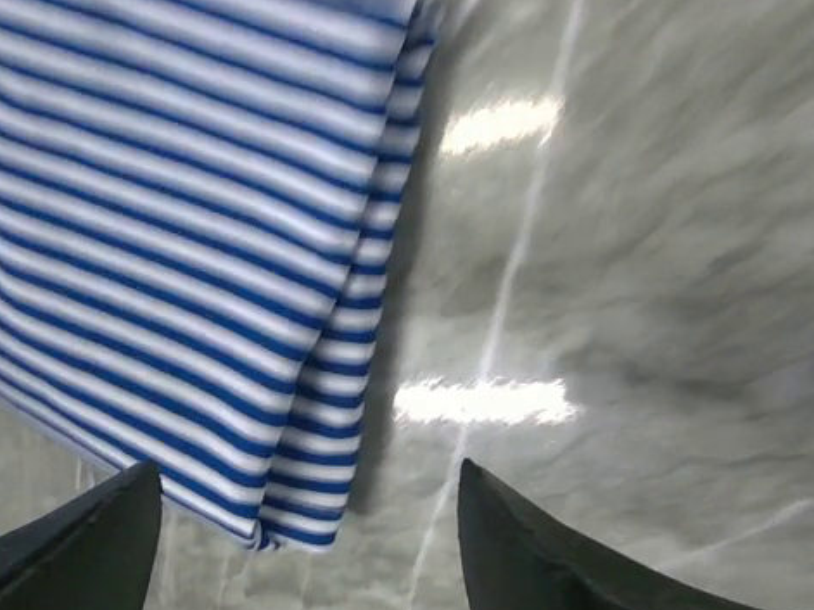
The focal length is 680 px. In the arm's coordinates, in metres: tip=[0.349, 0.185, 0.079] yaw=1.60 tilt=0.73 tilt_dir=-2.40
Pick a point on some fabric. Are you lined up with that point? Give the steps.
Fabric: pixel (130, 190)
Going straight down, the gripper lands at: (425, 394)
Error right in the image ≈ -0.074 m
Error up in the image ≈ 0.058 m
Image right, in the arm's axes = (cos(yaw), sin(yaw)) = (cos(1.60), sin(1.60)) = (-0.029, 1.000)
Image up, in the arm's axes = (-sin(yaw), cos(yaw)) = (-1.000, -0.029)
Move = error right × image right + error up × image up = -0.074 × (-0.029, 1.000) + 0.058 × (-1.000, -0.029) = (-0.056, -0.076) m
New position = tip + move = (0.349, 0.185) + (-0.056, -0.076) = (0.293, 0.109) m
Distance to move = √((-0.056)² + (-0.076)²) = 0.094 m
Lined up (within 0.02 m)? 0.094 ≥ 0.02, so no
